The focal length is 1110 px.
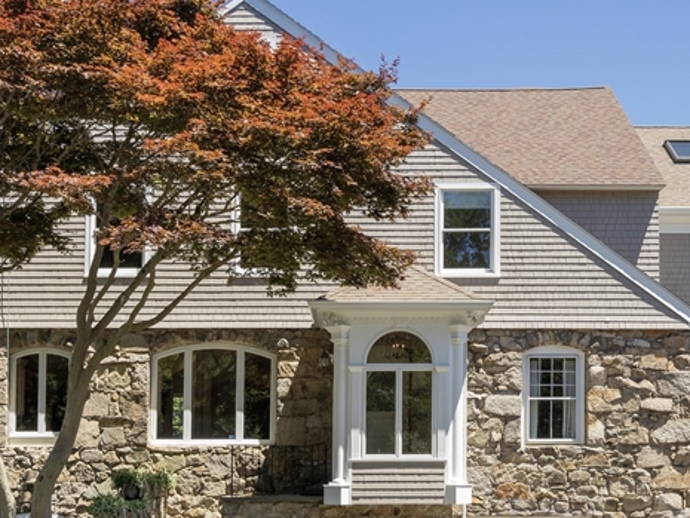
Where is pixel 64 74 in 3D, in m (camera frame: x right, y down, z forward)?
(-3.60, -2.35, 14.57)

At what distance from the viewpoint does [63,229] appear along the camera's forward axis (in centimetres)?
2014

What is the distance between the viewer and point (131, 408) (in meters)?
19.7

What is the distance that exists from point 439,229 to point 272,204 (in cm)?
557

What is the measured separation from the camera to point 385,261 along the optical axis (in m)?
16.1

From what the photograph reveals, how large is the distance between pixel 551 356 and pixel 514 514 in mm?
2821

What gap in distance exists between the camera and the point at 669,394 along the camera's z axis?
62.2 ft

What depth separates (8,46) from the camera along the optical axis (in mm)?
14455

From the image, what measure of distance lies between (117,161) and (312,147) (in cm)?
290

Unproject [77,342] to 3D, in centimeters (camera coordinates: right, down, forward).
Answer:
(-399, 125, 1670)

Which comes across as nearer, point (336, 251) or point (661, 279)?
point (336, 251)

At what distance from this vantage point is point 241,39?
14956 millimetres

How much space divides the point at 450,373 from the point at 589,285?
10.3 feet

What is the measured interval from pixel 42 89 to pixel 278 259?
378 cm

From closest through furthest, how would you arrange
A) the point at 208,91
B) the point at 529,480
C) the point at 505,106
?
the point at 208,91, the point at 529,480, the point at 505,106

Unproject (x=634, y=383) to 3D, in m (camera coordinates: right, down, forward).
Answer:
(5.04, 2.17, 18.98)

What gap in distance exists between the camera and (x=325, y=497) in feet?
57.4

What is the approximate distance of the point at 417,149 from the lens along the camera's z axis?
1749 centimetres

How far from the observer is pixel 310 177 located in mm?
14754

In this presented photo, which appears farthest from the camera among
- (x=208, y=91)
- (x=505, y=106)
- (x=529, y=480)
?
(x=505, y=106)

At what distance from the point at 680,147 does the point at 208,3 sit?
1302 centimetres

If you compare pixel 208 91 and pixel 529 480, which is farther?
pixel 529 480

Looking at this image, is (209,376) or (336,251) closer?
(336,251)
